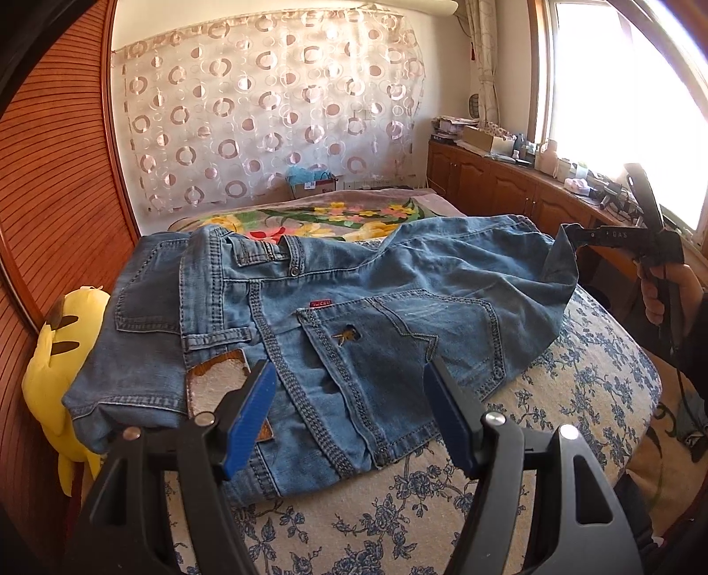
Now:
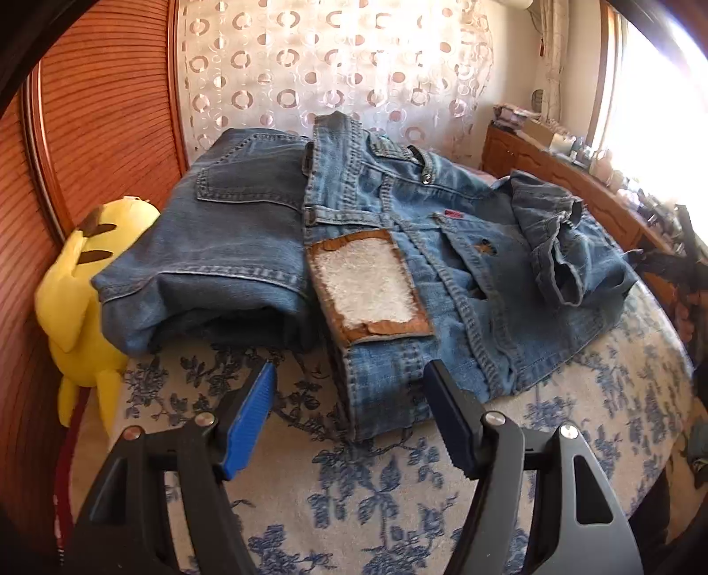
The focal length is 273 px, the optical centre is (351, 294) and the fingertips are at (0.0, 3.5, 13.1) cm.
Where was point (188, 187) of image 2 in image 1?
[110, 315]
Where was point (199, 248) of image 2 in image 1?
[122, 376]
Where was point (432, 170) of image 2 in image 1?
[299, 260]
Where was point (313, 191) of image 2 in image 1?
[185, 322]
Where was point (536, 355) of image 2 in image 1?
[403, 431]
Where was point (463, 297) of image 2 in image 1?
[307, 400]
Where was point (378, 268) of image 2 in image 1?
[230, 388]
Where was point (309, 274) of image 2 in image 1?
[186, 397]
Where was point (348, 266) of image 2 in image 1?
[209, 390]
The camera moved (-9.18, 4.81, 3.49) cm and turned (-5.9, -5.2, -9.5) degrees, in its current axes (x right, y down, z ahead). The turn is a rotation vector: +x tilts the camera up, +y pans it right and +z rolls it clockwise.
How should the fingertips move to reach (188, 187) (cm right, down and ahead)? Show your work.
Same point in image 1: (110, 315)
Lens distortion: too large to triangulate
Depth by eye ~ 18.1 cm
Right of the camera ~ -13.3 cm
Down from the camera ~ -8.7 cm
Offset = (right, down, depth) - fingertips = (-13.3, -8.7, 18.1) - (0.0, 3.5, 13.1) = (-13.3, -12.2, 5.0) cm
Between the fingers? no
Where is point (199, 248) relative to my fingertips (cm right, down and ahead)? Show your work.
Same point in image 1: (122, 376)
Lens distortion: too large to triangulate
Depth by eye ~ 14.7 cm
Right of the camera ~ -9.3 cm
Down from the camera ~ -2.8 cm
Offset = (right, down, depth) - fingertips = (-9.3, -2.8, 14.7) - (0.0, 3.5, 13.1) = (-9.3, -6.3, 1.6) cm
Between the fingers? no
